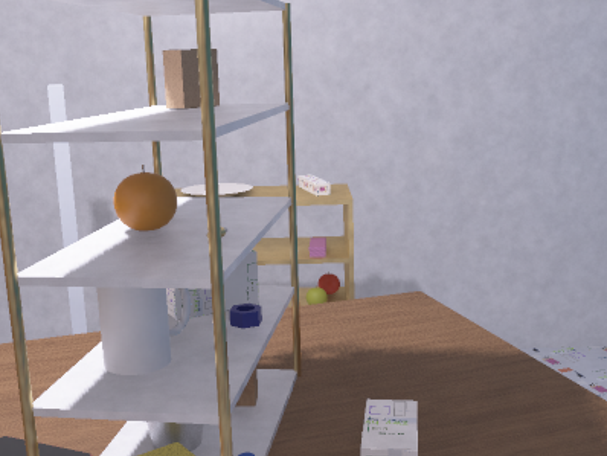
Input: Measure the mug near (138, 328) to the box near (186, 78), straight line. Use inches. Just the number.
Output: 14.5
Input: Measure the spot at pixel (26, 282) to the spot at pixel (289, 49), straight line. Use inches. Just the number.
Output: 20.7
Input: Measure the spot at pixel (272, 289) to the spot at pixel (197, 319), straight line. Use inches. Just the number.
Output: 6.5
